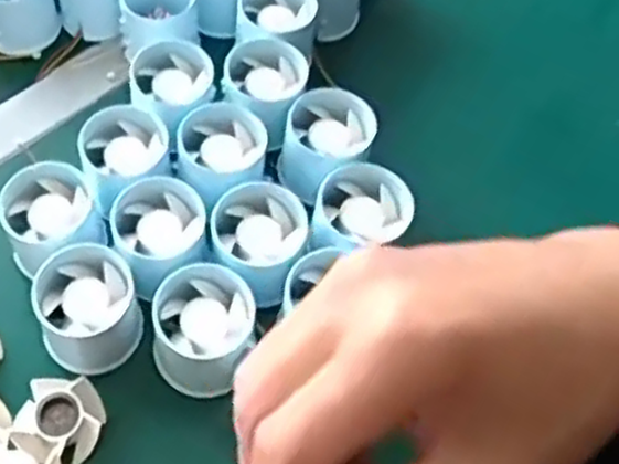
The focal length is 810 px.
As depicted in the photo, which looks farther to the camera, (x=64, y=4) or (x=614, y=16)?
(x=614, y=16)

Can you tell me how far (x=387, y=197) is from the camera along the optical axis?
1.539 feet

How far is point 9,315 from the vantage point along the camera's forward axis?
46.3 cm

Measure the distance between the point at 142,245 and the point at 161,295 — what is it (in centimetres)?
3.4

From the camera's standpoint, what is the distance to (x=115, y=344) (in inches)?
17.56

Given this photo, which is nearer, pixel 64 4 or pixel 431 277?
pixel 431 277

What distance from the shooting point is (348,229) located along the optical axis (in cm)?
46.0

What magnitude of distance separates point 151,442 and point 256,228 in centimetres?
12.5

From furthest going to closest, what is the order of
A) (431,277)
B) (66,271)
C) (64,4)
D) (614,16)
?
(614,16), (64,4), (66,271), (431,277)

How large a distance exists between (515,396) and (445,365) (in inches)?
1.01

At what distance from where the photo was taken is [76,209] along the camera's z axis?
0.442 metres

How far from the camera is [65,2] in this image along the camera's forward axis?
554mm

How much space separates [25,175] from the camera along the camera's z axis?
44.8 cm

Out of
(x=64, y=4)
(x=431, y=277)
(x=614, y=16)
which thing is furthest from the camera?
(x=614, y=16)

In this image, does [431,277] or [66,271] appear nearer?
[431,277]

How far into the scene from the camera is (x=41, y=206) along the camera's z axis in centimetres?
44.6

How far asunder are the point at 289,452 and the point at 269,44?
1.120 feet

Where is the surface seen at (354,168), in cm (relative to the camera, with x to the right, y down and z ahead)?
(2.5, -3.6, 46.5)

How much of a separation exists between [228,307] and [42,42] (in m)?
0.262

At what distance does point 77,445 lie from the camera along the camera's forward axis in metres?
0.414

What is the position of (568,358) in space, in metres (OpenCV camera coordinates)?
(0.070, 0.034, 0.239)

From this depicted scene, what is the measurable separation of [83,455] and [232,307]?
0.346 ft

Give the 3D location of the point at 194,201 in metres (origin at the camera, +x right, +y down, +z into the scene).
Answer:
(-0.065, -0.017, 0.454)
